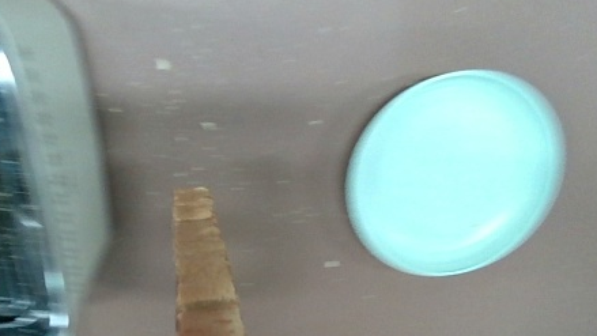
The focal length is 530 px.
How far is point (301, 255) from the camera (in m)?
0.534
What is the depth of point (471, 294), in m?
0.564
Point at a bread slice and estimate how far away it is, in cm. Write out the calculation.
Location: (210, 314)
Opposite edges: (176, 322), (241, 321)
Size in pixels = √((241 - 176)² + (322 - 321)²) = 65 px
Actual size ≈ 1.8 cm
Distance = focal length · actual size / size in pixels = 530 · 1.8 / 65 = 14.7 cm
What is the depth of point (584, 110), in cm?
49.7
